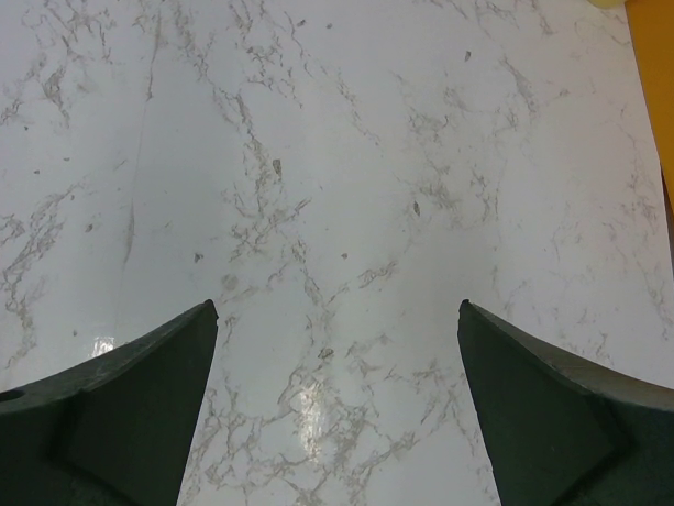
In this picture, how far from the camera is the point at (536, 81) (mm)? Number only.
441
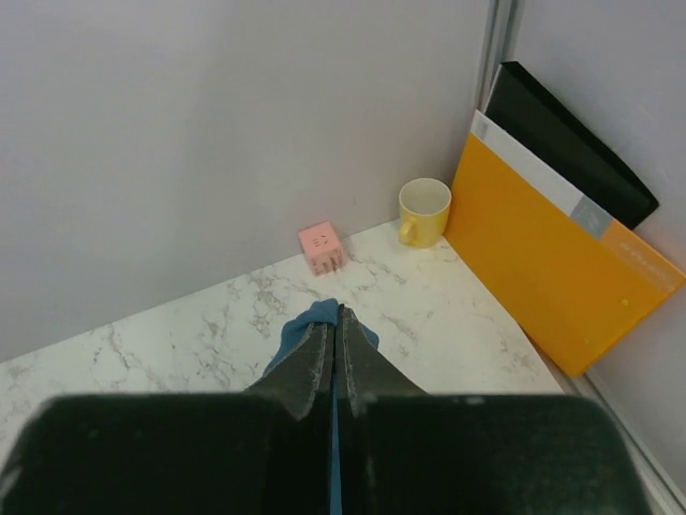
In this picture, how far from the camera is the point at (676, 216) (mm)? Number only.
399
